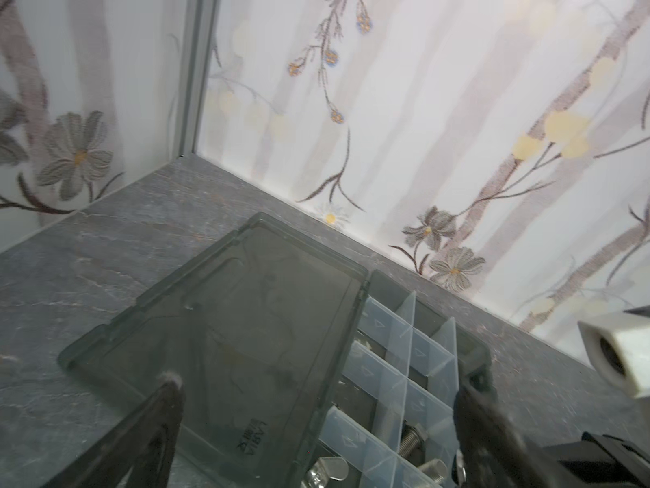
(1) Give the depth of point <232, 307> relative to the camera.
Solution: around 31.0 cm
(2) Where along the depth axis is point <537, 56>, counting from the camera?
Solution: around 39.5 cm
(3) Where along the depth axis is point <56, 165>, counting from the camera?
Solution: around 29.6 cm
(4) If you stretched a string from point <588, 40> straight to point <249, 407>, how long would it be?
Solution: around 59.9 cm
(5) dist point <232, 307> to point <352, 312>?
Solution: around 15.4 cm
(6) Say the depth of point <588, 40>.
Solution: around 37.8 cm
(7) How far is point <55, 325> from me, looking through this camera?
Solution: around 22.1 cm
